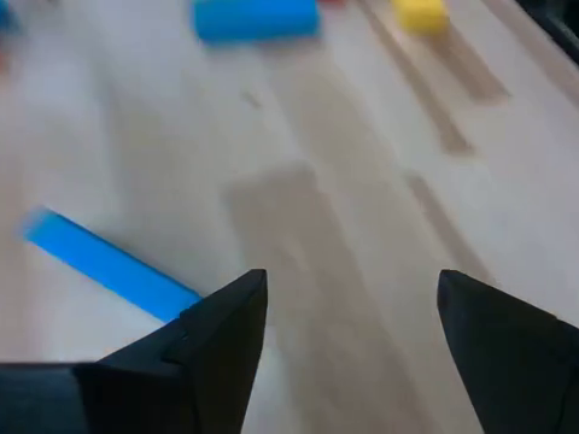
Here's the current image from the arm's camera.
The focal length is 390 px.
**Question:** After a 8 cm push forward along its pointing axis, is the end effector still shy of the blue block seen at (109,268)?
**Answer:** no

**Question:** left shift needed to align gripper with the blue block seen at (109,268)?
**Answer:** yes

